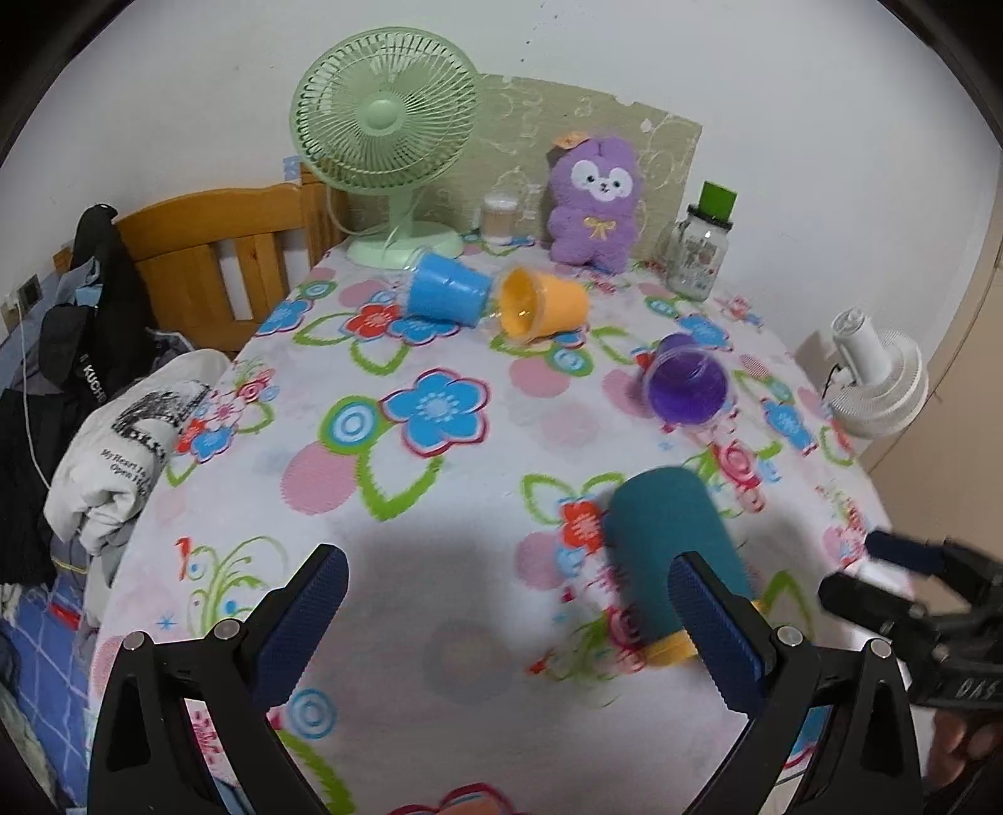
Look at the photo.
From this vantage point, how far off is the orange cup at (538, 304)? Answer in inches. 13.0 inches
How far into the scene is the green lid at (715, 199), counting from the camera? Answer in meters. 0.404 meters
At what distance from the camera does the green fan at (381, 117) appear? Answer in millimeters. 280 millimeters
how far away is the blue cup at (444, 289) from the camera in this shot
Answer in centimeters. 34.0 centimeters
